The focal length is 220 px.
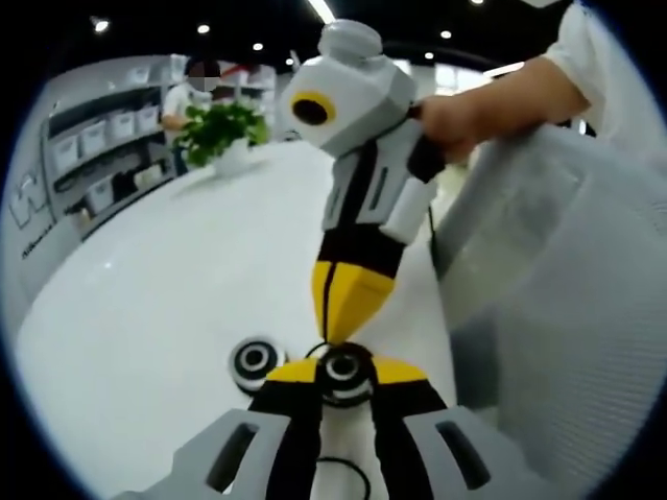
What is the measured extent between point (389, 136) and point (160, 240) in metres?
0.436

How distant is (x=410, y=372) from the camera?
0.082m

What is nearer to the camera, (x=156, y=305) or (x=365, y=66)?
(x=365, y=66)

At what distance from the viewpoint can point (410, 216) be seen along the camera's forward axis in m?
0.109

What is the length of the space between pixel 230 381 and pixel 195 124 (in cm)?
79.0

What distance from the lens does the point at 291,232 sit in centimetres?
30.7

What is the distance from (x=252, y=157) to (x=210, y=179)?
412mm

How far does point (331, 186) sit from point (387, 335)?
15.03 inches

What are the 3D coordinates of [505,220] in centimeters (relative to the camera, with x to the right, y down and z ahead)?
(16.6, -3.0, 16.6)

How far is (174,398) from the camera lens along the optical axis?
0.109 metres

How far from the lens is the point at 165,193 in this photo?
73.0 cm

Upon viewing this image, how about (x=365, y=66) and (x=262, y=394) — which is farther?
(x=365, y=66)

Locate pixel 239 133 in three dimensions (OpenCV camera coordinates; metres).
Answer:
(-0.320, -0.397, 0.630)

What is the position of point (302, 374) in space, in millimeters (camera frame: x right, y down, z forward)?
(-14, 56, 88)

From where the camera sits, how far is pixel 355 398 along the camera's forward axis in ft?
0.354

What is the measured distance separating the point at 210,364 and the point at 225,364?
0.015 metres

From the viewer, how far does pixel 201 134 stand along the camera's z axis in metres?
0.572

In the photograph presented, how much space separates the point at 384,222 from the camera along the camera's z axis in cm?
10.9

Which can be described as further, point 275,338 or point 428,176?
point 275,338

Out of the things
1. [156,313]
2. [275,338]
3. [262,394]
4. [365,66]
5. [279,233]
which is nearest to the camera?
[262,394]

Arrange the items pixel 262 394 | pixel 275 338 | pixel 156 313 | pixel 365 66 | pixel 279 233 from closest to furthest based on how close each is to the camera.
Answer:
pixel 262 394, pixel 365 66, pixel 275 338, pixel 156 313, pixel 279 233

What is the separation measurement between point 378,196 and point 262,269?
0.168m

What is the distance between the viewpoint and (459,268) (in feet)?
0.695
